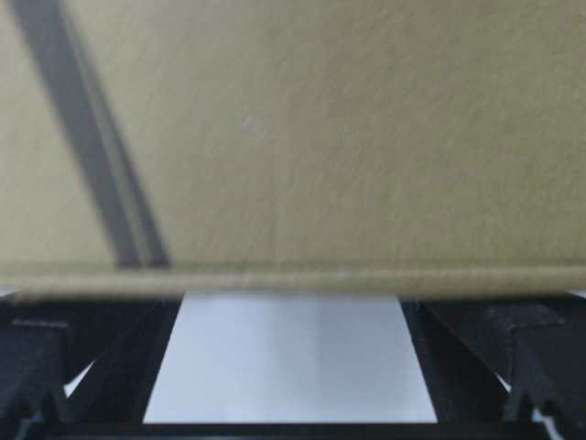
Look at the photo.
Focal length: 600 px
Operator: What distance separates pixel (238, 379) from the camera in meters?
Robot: 0.187
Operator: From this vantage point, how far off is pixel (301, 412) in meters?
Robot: 0.188
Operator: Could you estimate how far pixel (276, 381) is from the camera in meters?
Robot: 0.187
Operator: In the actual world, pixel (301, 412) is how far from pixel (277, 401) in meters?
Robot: 0.008
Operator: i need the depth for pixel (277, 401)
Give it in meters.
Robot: 0.187
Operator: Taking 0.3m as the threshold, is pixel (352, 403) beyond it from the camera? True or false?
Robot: False
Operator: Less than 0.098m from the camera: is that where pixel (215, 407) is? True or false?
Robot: False
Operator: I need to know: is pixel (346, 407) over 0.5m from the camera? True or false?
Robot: False
